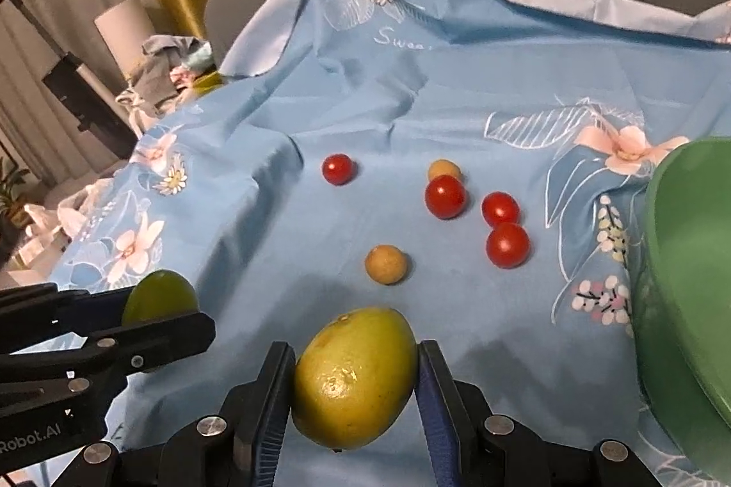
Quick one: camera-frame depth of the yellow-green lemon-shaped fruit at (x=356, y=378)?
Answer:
10.0 centimeters
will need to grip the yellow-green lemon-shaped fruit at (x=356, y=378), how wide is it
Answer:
3.3 centimeters
